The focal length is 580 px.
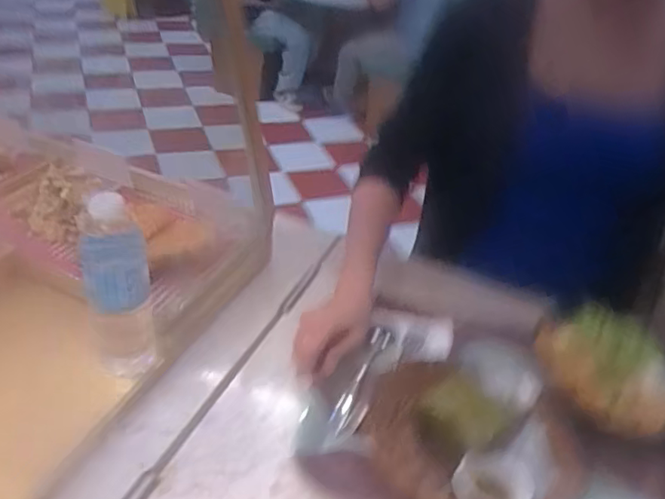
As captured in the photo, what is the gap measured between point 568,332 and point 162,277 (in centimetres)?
49.3

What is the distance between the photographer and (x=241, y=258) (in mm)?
811

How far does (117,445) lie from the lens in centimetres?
59.7

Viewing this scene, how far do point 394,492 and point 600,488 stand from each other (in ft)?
0.710

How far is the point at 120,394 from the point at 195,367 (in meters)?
0.101

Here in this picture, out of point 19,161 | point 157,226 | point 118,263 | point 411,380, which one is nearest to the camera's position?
point 118,263

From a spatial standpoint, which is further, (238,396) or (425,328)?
(425,328)

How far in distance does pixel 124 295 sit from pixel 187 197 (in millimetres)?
316

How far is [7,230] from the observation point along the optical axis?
744mm

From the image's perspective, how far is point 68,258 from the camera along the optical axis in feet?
2.462

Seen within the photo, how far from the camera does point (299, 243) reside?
1002mm

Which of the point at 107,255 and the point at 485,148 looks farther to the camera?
the point at 485,148

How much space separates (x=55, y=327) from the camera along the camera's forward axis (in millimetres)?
680

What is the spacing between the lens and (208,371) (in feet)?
2.320

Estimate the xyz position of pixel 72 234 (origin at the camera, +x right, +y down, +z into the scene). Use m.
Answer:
(-0.338, -0.020, 0.760)

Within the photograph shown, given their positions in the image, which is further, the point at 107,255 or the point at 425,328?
the point at 425,328

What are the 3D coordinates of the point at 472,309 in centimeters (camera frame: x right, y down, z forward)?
(20.5, 8.8, 85.6)

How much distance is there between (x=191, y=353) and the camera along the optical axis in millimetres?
717

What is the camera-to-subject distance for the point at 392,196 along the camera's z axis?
100.3cm

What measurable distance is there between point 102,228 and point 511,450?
468mm

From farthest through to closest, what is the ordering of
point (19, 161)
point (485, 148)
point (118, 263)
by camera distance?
point (485, 148) > point (19, 161) > point (118, 263)

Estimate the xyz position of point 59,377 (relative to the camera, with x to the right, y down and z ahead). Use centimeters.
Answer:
(-29.8, 14.0, 63.8)

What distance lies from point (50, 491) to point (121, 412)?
0.322ft
